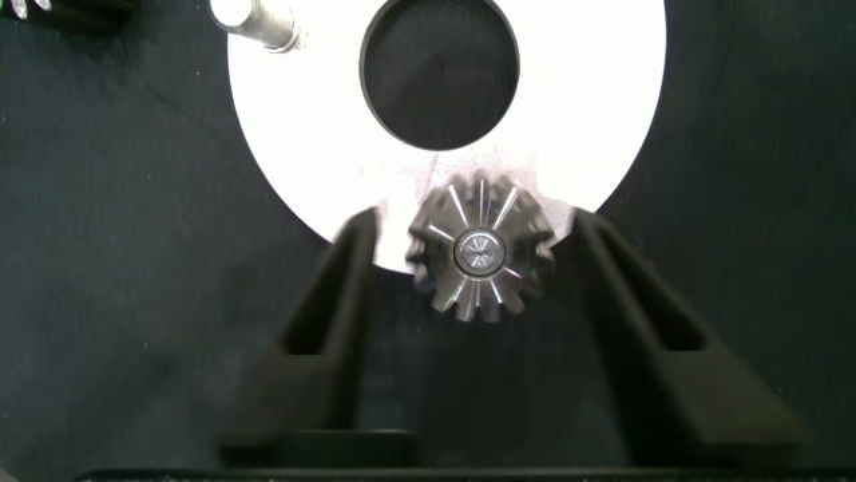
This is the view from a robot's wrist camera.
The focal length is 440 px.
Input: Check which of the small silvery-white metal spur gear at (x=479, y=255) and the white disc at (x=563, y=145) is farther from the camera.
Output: The white disc.
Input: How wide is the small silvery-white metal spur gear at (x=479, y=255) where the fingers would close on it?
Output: 3.6cm.
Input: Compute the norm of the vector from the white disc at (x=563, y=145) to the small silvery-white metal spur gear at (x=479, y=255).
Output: 5.2cm.
